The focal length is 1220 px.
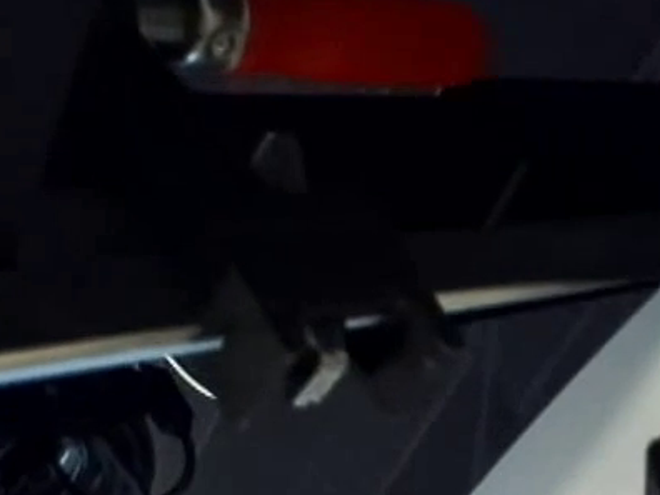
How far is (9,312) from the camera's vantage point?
18.9cm

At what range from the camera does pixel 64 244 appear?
0.675 ft

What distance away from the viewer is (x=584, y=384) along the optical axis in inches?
10.84

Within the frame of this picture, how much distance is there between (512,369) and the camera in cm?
130.6

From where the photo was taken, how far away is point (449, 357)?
215 millimetres

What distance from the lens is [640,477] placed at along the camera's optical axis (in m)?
0.265

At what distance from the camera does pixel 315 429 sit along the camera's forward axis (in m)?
1.564

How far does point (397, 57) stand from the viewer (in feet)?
0.987

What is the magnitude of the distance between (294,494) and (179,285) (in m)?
1.433

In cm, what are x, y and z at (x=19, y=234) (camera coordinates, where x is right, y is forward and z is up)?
(-4.6, 19.1, 0.1)

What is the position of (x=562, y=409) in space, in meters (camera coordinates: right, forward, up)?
(0.054, 0.280, -0.038)

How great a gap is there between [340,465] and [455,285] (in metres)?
1.319

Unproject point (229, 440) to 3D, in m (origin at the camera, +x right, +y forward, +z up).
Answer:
(-0.137, 1.695, -0.268)

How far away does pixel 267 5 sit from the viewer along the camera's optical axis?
0.270 meters
